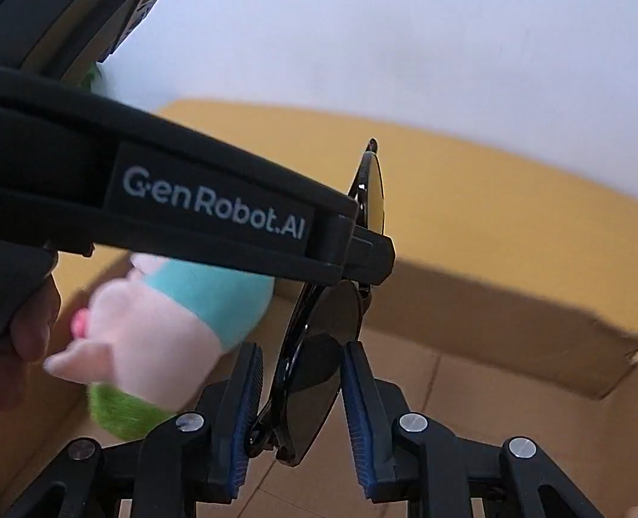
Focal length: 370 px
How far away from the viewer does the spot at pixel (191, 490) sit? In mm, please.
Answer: Close to 60 mm.
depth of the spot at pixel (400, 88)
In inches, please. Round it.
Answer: Its depth is about 25 in.
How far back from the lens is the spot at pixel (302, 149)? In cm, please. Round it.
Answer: It's about 54 cm away.
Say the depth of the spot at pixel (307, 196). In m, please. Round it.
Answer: 0.07 m or so.
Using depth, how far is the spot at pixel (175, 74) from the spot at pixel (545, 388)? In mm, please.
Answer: Roughly 975 mm in a straight line.
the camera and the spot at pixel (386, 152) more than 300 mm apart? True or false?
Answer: true
